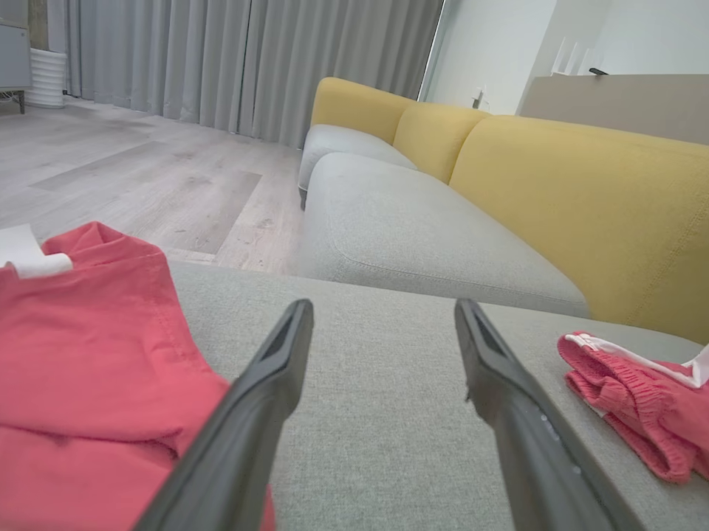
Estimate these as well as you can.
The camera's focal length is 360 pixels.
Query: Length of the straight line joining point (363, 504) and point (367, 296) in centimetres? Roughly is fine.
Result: Just about 24 cm.
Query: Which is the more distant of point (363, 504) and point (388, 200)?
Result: That would be point (388, 200).
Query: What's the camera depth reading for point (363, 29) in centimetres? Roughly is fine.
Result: 316 cm or so.
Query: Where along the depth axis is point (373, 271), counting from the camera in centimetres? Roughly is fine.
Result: Somewhere near 59 cm.
